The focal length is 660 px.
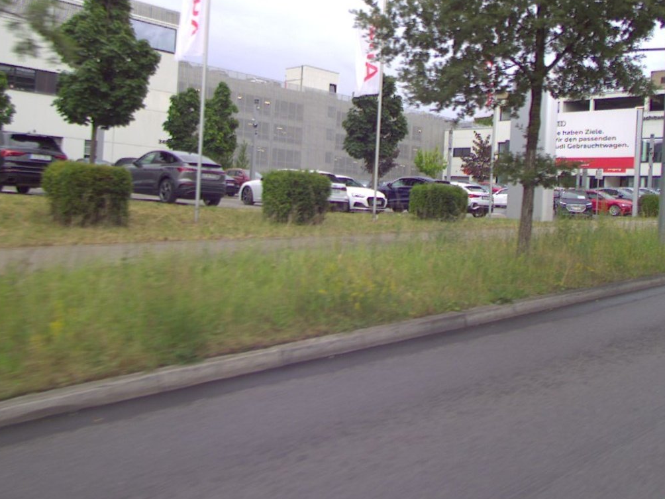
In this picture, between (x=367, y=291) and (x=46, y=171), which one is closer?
(x=367, y=291)

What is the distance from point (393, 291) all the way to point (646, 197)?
3081cm

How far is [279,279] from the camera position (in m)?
7.59

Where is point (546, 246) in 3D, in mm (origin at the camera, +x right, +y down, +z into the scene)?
(3991, -66, 12546)

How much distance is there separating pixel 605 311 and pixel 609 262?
353 cm

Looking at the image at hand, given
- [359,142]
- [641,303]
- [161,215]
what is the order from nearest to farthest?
1. [641,303]
2. [161,215]
3. [359,142]

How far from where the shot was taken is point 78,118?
770 inches

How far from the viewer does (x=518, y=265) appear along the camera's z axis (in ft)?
30.7

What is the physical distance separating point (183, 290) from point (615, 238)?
10.1 m

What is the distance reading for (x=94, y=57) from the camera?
18406 millimetres

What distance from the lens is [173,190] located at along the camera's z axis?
19.0 m

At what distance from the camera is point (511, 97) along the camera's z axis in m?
11.1

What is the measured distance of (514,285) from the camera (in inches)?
365

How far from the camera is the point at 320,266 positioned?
8310 millimetres

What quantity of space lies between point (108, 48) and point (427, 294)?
14.1 metres

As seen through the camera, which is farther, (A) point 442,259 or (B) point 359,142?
(B) point 359,142

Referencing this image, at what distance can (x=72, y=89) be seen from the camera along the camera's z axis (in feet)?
59.1

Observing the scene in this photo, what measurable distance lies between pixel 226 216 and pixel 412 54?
6.84 metres

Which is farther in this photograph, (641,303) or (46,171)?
(46,171)

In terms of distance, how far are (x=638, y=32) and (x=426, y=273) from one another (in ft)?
23.0

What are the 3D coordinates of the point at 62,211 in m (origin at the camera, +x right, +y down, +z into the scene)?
(-5.37, -0.73, 12.82)

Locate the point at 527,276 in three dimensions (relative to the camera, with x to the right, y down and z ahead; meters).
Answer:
(2.86, 0.36, 9.90)

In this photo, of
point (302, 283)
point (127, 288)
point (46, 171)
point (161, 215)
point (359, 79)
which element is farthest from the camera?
point (359, 79)
